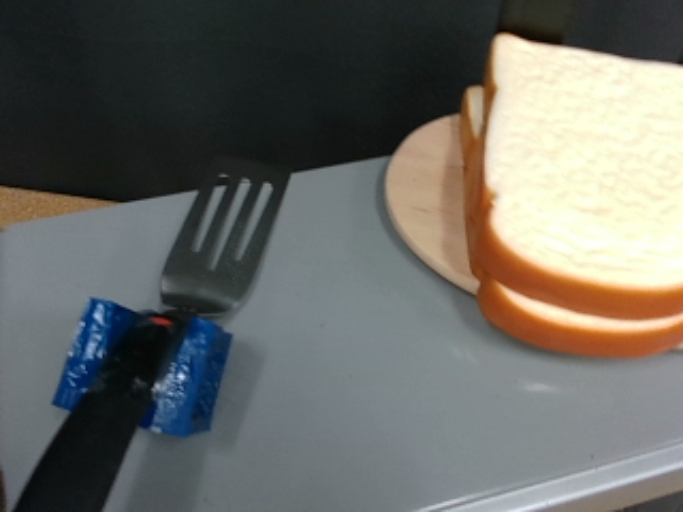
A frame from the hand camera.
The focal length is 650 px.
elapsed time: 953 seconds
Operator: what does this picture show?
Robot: a dark slotted spatula lying over a blue block on a grey surface, with slices of bread on a round wooden board nearby.
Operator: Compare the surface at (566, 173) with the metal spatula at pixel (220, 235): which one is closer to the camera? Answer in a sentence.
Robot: Between the surface at (566, 173) and the metal spatula at pixel (220, 235), the one closer to the camera is the surface at (566, 173).
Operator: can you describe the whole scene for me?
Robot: a grey surface with a pale edge sits in front of a dark background. on the left, a black-handled slotted utensil rests across a shiny blue object, and on the right, thick bread slices are stacked on a round wooden board.
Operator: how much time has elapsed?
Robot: 953 seconds
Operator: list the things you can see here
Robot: a slotted spatula, a shiny blue object, bread slices, a round wooden board and a grey surface.
